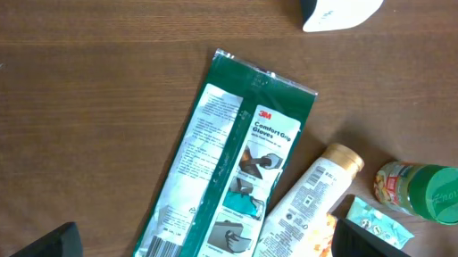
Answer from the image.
(1) Which sideways direction, as seen in the image, moves the gripper away from the jar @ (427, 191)?
Options: right | left
Solution: left
(2) If the robot picked up the packet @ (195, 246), would it need to carry it left or right to reach the jar?
Options: right | left
Solution: right
(3) Which direction in the image, down or up, should the packet be moved toward the jar?
Options: down | up
Solution: up
